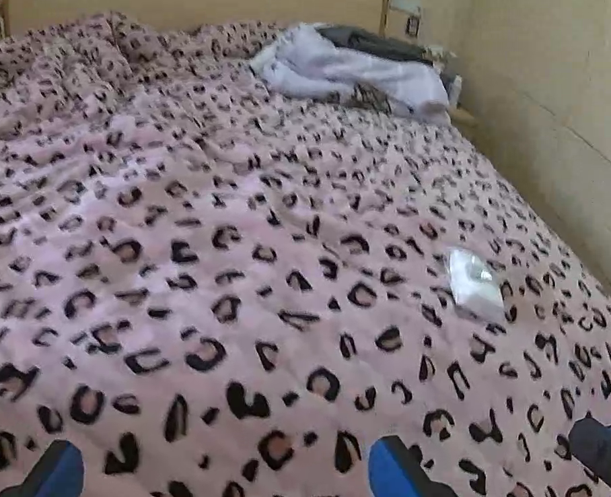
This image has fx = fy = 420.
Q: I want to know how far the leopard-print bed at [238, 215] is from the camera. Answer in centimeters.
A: 51.8 cm
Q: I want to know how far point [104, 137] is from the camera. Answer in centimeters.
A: 63.5 cm
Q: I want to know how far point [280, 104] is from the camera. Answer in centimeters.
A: 95.9 cm
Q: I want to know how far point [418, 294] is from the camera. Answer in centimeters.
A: 47.1 cm
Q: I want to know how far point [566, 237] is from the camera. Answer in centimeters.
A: 127.8 cm
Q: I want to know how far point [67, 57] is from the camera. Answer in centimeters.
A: 91.5 cm
